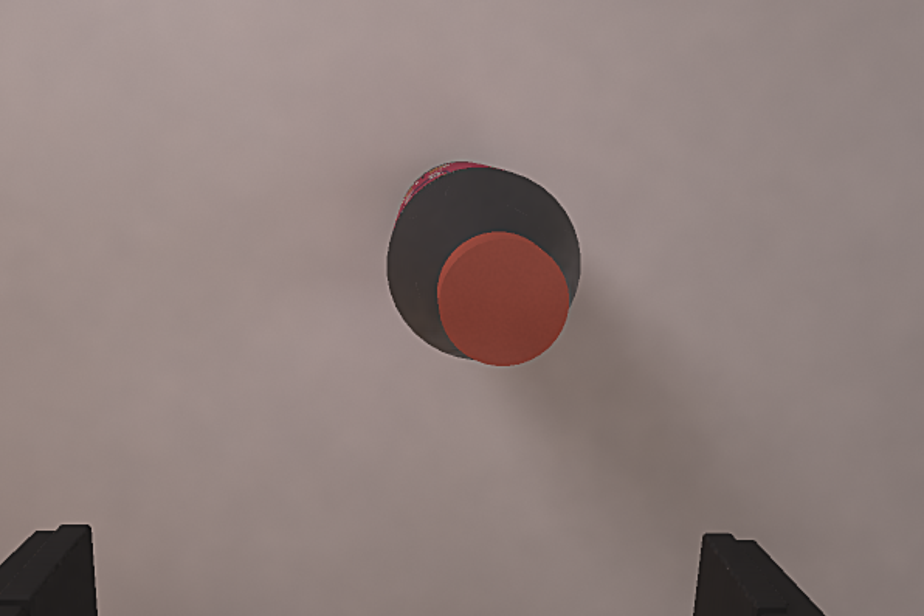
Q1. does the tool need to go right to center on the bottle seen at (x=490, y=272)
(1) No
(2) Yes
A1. 2

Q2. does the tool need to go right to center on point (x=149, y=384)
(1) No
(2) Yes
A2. 1

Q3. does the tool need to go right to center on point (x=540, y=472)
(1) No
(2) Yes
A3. 2

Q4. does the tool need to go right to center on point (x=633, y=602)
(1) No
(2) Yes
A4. 2

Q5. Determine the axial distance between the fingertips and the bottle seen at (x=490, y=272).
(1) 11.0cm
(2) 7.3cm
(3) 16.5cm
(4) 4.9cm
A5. 4

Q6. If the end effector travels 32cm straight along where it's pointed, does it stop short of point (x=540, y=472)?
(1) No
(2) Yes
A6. 1

